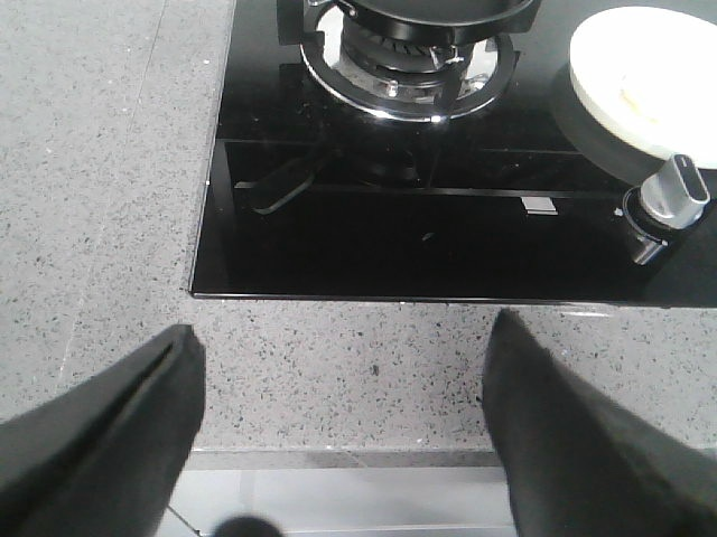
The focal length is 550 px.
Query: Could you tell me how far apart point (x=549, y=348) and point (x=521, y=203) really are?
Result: Roughly 10.6 cm.
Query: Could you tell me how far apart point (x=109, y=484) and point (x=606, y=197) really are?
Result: Roughly 38.3 cm.
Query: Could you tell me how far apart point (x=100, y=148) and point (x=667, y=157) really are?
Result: Roughly 40.8 cm.
